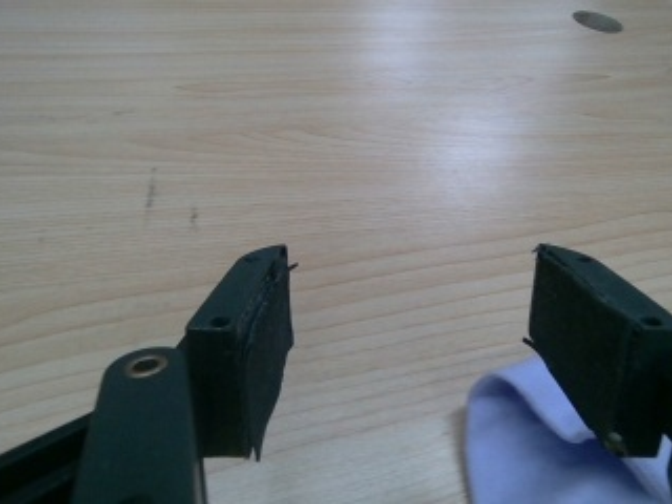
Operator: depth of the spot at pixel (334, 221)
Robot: 224 millimetres.
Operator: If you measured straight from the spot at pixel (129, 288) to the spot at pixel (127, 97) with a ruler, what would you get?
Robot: 146 millimetres.
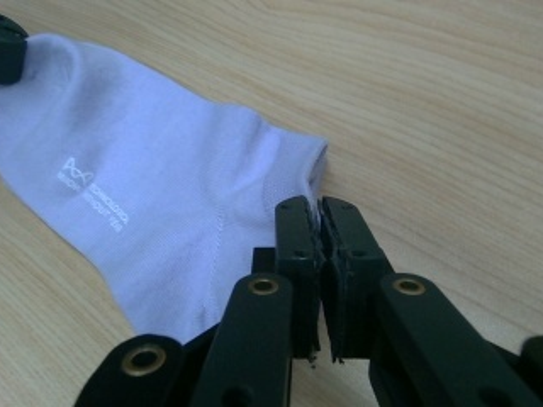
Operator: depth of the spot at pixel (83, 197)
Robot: 153 millimetres.
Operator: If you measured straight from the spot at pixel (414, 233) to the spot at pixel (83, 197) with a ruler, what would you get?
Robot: 131 millimetres.
